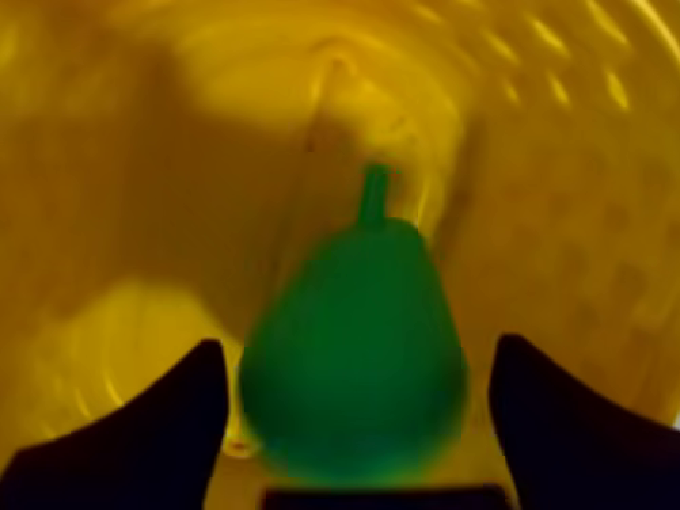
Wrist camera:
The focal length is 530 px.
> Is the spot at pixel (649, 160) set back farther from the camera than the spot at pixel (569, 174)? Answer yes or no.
No
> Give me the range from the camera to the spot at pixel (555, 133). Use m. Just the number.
0.158
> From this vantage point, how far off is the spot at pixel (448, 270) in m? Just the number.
0.206
